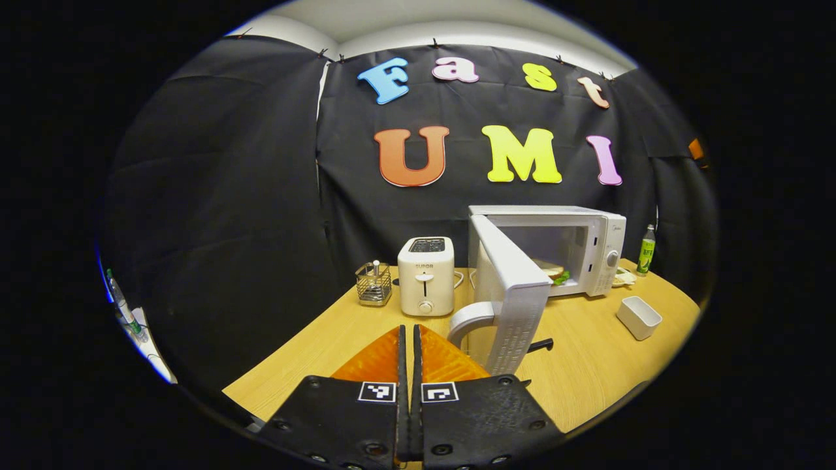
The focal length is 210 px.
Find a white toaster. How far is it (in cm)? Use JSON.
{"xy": [425, 256], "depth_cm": 41.7}
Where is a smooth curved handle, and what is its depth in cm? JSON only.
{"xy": [474, 317], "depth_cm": 13.5}
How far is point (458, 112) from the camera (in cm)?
71.0
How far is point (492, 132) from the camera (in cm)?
71.3
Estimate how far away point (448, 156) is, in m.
0.754
